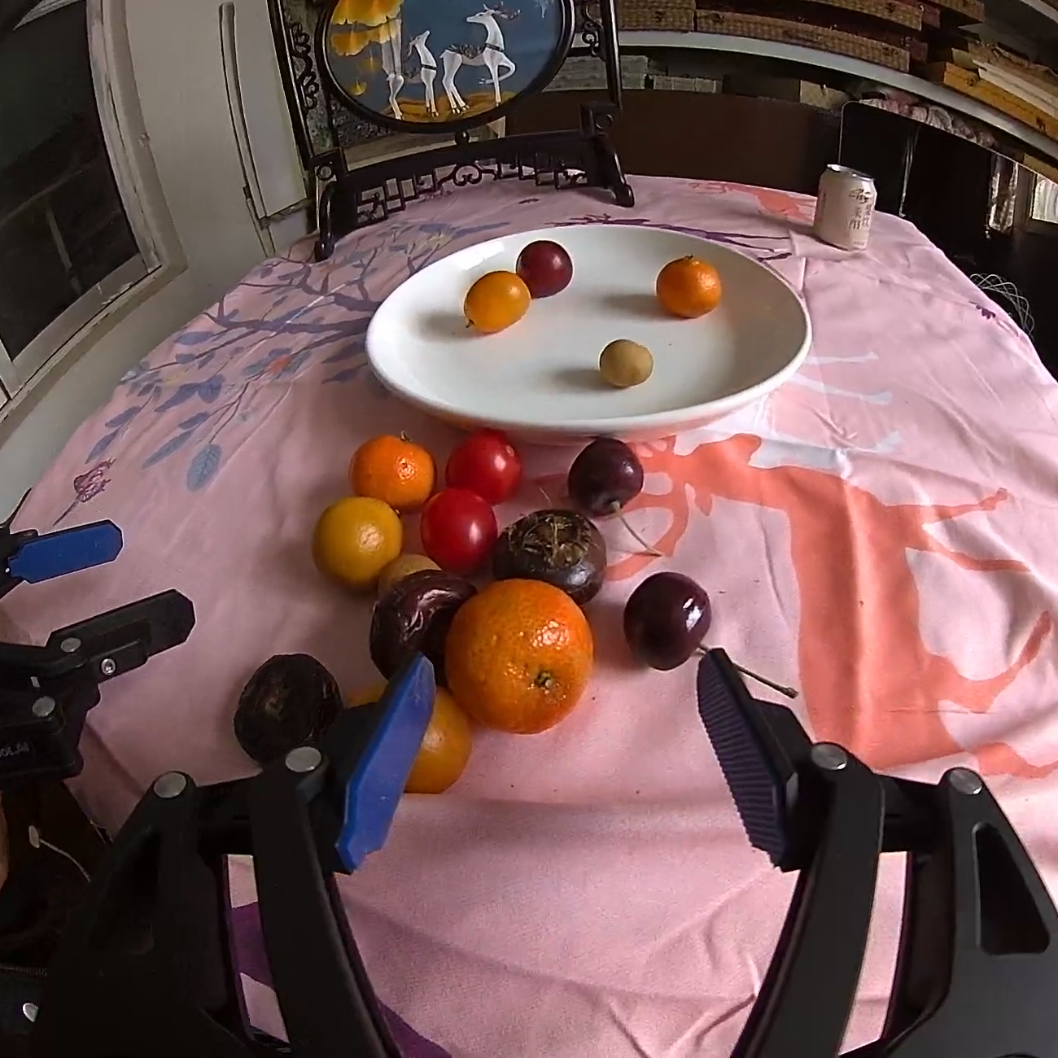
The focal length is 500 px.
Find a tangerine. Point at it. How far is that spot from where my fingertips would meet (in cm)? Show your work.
Where the fingertips would meet: at (572, 669), depth ≈ 12.9 cm
Tangerine: at (518, 652), depth ≈ 13.1 cm
Forward = object depth − fingertip depth = 13.1 − 12.9 = 0.2 cm
Right of the fingertips ≈ -1.4 cm
Down from the fingertips ≈ -0.4 cm
Straight-line distance = √(forward² + right² + down²) = √(0.2² + (-1.4)² + (-0.4)²) = 1.5 cm
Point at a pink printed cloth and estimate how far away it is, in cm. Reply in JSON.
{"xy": [907, 538], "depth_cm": 18.1}
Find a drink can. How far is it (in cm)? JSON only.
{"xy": [844, 211], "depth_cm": 38.1}
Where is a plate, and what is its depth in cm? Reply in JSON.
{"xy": [527, 380], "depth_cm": 25.6}
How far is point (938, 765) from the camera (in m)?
0.12
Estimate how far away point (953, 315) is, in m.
0.31
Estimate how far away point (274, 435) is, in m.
0.26
